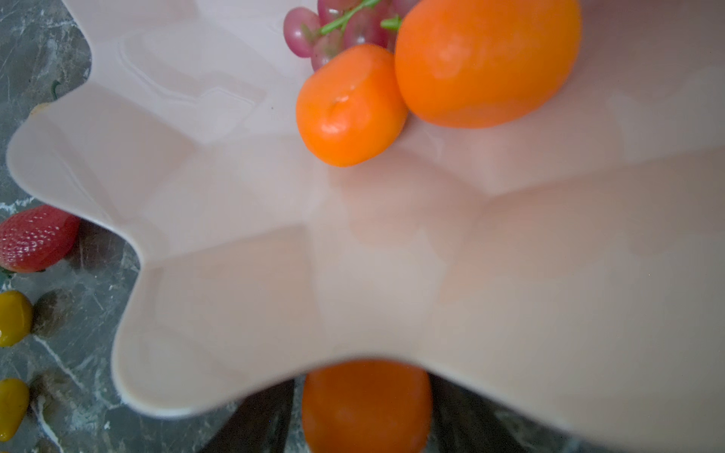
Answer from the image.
how far the fruit bowl at 235,255 from the round orange tangerine at 366,412
(Unit: cm) Just the number. Answer: 6.1
Range to the round orange tangerine at 366,412? (Unit: cm) Just the number. Answer: 7.4
How far away does the fruit bowl at 235,255 sit from the point where this was shot? (Unit: cm) Just the number. Answer: 8.4
